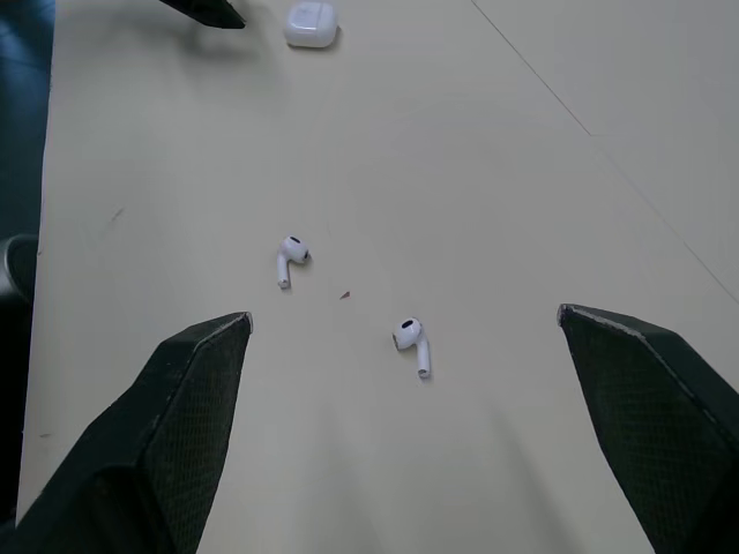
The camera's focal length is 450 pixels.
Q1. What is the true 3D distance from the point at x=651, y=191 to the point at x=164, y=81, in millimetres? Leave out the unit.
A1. 358

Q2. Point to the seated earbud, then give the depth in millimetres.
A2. Can't see any seated earbud

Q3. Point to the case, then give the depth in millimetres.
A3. x=312, y=24, 347 mm

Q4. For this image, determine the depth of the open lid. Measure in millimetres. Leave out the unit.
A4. Not in frame

